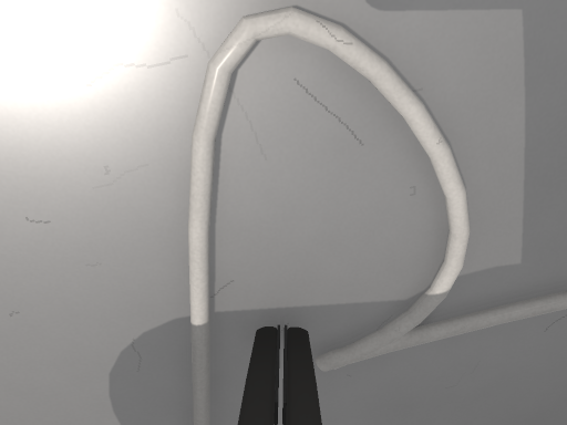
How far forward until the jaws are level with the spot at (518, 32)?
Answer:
approximately 1.0cm
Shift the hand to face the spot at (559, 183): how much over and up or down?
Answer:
6.5cm right, 3.8cm up
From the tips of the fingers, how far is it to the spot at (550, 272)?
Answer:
approximately 7.3cm
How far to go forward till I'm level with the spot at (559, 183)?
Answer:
approximately 1.3cm
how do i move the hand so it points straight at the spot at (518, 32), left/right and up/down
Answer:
4.5cm right, 7.1cm up
